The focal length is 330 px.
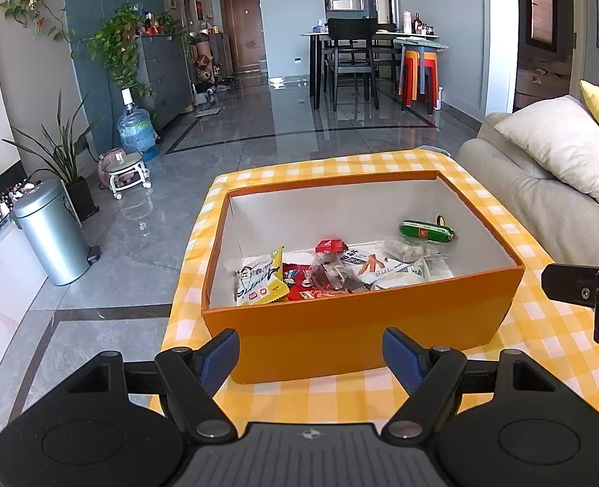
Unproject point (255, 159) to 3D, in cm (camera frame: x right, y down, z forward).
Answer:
(-26.8, -50.8, 191.0)

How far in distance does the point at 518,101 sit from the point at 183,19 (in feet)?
14.20

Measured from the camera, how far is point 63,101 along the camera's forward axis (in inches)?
59.66

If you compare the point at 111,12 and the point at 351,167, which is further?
the point at 111,12

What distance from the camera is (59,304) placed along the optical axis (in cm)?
100.3

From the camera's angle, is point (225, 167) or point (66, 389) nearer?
point (66, 389)

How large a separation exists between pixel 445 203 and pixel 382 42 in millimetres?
3291

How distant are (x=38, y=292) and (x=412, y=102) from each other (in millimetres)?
3117

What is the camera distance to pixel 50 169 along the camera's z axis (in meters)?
1.35

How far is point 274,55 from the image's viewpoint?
414.4 cm

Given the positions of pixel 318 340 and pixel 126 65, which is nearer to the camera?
pixel 318 340

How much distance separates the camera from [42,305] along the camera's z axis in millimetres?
1005

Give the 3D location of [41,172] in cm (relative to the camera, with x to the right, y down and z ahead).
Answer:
(-138.3, -39.3, 130.6)

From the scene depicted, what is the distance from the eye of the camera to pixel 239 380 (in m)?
0.30

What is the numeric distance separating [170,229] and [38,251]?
1.979 feet

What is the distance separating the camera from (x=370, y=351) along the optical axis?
28.8 centimetres

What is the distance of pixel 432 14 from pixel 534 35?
90.54 inches

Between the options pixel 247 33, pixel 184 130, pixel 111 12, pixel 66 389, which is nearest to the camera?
pixel 66 389

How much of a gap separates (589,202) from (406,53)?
2372 millimetres

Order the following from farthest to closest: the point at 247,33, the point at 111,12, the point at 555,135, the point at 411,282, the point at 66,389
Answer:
the point at 247,33, the point at 111,12, the point at 555,135, the point at 411,282, the point at 66,389

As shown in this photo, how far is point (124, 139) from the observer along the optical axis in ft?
6.60

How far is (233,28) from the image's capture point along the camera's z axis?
4.68m

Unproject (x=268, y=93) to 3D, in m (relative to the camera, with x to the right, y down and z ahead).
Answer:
(-0.384, -1.825, 3.671)
